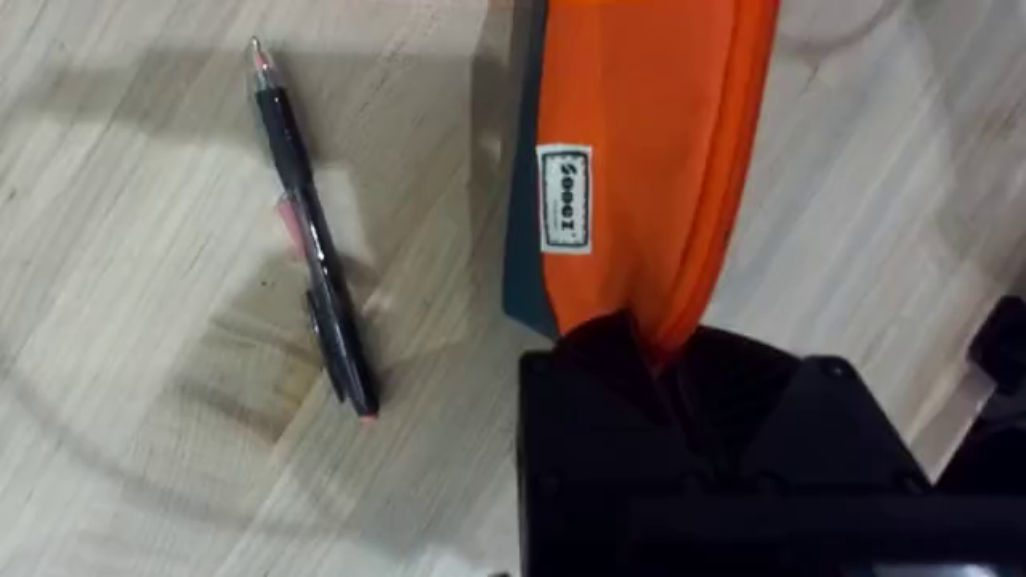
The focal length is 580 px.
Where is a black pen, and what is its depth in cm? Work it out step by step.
Position in the image: (313, 255)
Edges: (251, 43), (364, 417)
Size in the image = sqrt((364 - 251)^2 + (417 - 43)^2) = 391 px
Physical size ≈ 14.6 cm
Distance from the camera = focal length * physical size / size in the image = 580 * 14.6 / 391 = 21.7 cm
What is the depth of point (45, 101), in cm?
19.3
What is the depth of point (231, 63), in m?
0.207
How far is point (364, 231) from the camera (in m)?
0.232
